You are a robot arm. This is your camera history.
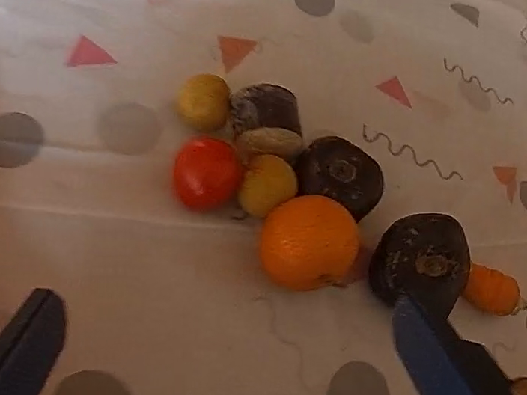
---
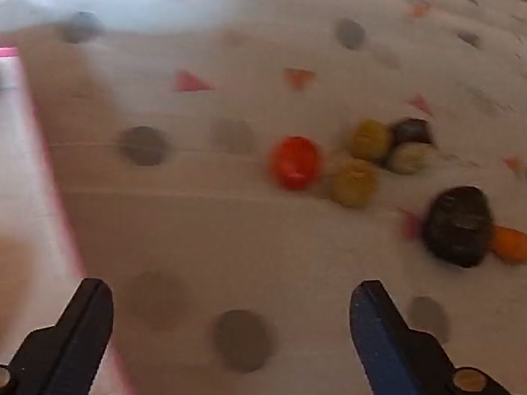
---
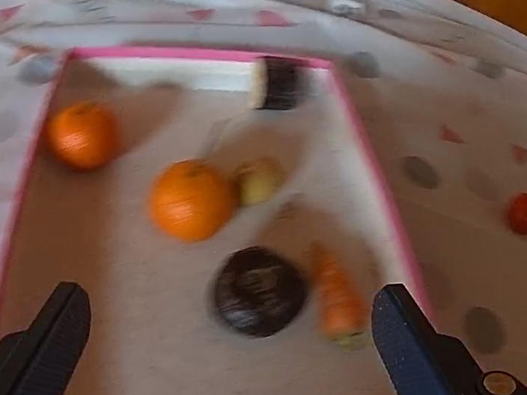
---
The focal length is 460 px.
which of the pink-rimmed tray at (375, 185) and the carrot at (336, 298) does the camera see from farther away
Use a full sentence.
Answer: Checking the pink-rimmed tray at (375, 185) against the carrot at (336, 298), the farther from the camera turns out to be the pink-rimmed tray.
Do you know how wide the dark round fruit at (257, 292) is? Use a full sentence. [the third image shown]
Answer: The width across the dark round fruit at (257, 292) works out to 3.9 centimetres.
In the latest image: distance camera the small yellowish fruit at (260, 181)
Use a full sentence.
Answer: The camera sees the small yellowish fruit at (260, 181) at a depth of 24.3 centimetres.
